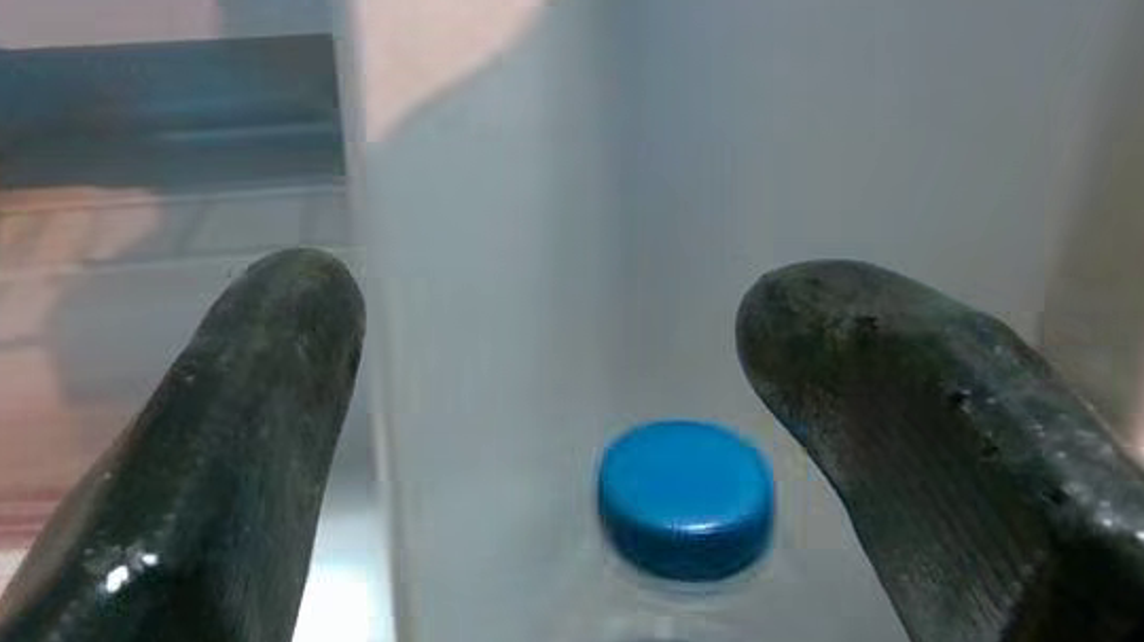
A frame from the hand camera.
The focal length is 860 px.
Please work out how wide the blue cap is.

2.6 centimetres.

How far from the camera would you say the blue cap is?

12.6 centimetres.

